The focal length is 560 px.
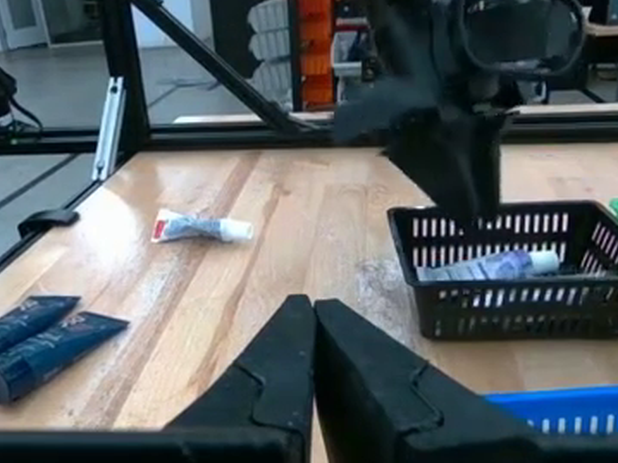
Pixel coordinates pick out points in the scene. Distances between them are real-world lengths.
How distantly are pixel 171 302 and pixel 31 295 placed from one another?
126 mm

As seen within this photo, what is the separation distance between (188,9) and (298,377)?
463.2 cm

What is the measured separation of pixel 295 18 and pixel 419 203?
80.09 inches

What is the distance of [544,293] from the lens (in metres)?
0.353

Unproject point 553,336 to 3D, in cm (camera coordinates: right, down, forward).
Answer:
(15.6, 6.7, 37.6)

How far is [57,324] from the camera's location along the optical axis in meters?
0.398

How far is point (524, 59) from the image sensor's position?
332 mm

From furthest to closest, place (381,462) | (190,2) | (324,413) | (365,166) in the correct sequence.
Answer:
(190,2), (365,166), (324,413), (381,462)

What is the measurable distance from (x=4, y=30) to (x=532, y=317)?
488.5 cm

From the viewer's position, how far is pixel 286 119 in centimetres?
76.0

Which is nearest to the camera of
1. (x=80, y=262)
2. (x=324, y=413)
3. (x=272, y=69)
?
(x=324, y=413)

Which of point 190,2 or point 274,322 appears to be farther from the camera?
point 190,2

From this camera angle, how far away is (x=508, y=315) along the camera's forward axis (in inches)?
14.39

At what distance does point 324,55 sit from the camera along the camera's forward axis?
249.0 centimetres

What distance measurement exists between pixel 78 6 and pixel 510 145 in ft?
14.418

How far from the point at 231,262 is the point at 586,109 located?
580mm

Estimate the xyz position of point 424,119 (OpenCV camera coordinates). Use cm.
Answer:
(6.8, -6.7, 33.8)

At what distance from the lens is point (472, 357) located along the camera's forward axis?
36.6 centimetres

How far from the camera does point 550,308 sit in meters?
0.360

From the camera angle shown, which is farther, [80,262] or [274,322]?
[80,262]

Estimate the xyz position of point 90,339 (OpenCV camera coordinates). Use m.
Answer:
(-0.153, 0.076, 0.377)

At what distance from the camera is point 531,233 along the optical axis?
44.6cm

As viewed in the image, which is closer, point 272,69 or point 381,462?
point 381,462
